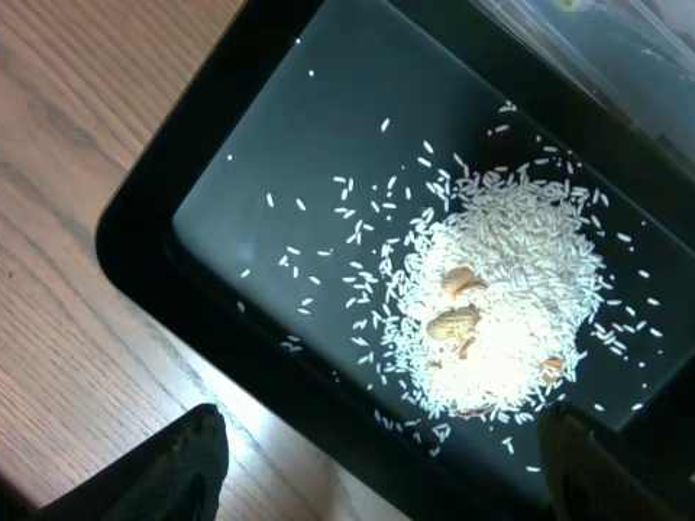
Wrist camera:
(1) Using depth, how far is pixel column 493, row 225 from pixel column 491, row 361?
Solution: 0.067 m
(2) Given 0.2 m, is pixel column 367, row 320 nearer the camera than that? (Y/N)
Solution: N
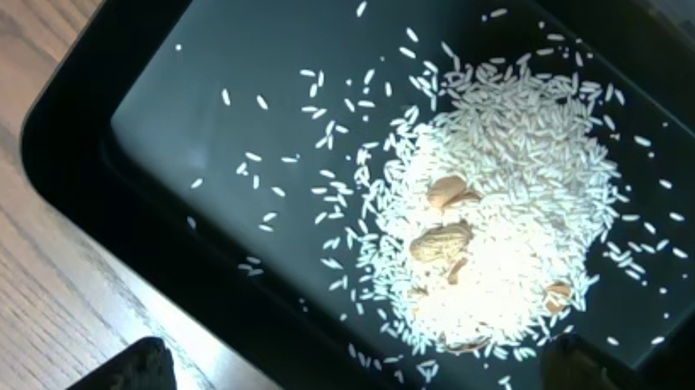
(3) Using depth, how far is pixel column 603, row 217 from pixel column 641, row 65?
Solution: 0.063 m
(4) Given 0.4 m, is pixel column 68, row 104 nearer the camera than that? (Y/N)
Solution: Y
